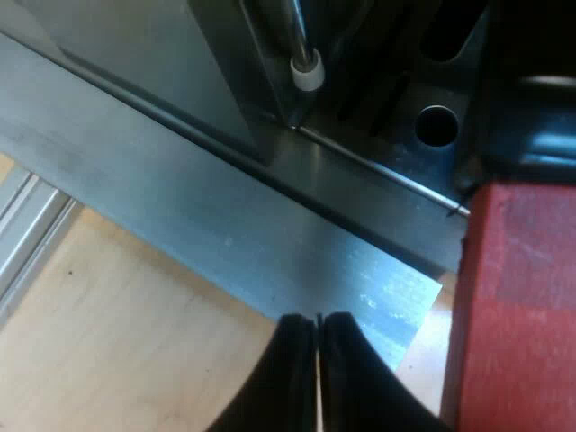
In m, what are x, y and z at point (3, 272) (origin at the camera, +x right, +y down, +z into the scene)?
(-0.152, 0.022, 0.286)

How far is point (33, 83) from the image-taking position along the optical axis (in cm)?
27.3

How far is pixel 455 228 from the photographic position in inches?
9.16

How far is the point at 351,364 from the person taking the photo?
9.2cm

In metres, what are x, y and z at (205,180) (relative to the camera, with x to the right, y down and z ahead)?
(-0.041, -0.023, 0.250)

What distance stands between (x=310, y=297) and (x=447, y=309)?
0.276 feet

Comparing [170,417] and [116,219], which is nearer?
[116,219]

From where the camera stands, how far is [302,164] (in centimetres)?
24.6

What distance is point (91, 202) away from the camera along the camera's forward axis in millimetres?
253

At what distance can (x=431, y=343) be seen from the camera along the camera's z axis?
0.27 metres

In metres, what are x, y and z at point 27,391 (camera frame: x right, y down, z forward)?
(-0.140, 0.084, 0.288)

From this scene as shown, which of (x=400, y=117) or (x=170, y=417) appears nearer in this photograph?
(x=400, y=117)

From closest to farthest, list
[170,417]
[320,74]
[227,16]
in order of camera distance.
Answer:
[227,16], [320,74], [170,417]

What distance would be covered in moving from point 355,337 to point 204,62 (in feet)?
0.38

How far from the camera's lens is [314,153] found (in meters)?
0.25

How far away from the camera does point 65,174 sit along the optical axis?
0.848 ft

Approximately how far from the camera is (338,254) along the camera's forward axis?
236 millimetres

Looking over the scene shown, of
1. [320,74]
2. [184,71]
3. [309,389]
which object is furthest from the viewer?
[320,74]

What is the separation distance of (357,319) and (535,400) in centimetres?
13.4

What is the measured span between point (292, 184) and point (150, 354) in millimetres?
121

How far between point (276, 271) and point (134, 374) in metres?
0.11

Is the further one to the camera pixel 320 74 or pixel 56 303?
pixel 56 303

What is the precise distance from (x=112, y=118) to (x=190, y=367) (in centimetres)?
13.1
